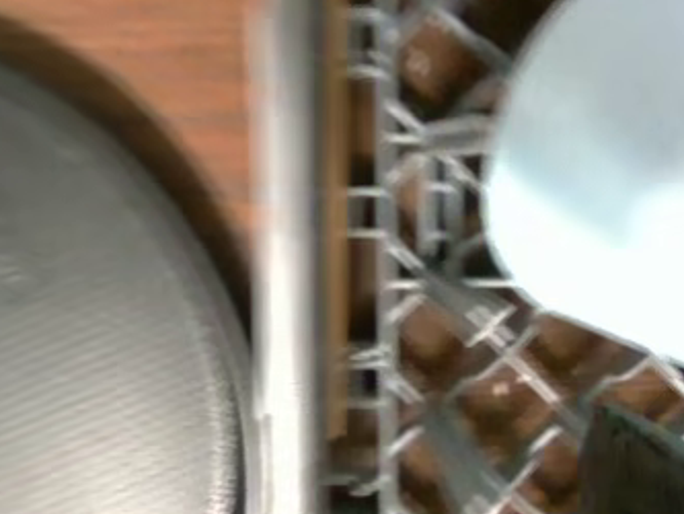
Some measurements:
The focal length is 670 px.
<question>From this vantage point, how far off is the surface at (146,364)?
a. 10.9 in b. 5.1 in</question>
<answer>a. 10.9 in</answer>
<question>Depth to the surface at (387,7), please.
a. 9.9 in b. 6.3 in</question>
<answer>a. 9.9 in</answer>
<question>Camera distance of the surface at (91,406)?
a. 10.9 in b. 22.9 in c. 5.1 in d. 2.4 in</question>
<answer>a. 10.9 in</answer>
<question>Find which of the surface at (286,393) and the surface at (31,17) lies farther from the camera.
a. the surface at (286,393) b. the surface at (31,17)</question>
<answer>b. the surface at (31,17)</answer>
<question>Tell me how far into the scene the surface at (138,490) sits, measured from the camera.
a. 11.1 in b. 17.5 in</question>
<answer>a. 11.1 in</answer>
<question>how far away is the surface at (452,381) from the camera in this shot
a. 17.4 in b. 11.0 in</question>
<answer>b. 11.0 in</answer>
